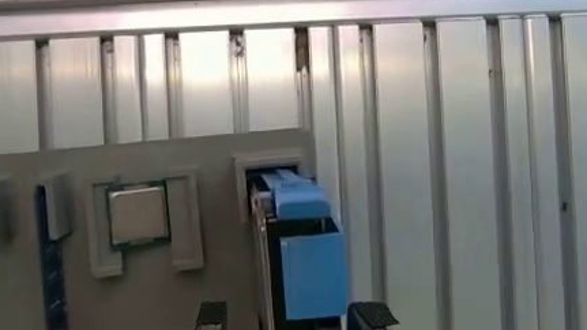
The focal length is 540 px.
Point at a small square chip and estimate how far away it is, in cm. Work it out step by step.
Position in the image: (138, 214)
Endpoints: (136, 186), (140, 244)
Size in pixels = √((140 - 136)² + (244 - 186)²) = 58 px
Real size ≈ 3.4 cm
Distance = focal length · real size / size in pixels = 540 · 3.4 / 58 = 31.7 cm
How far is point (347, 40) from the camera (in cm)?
33.5
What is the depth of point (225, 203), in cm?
32.1
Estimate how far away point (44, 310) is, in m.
0.293
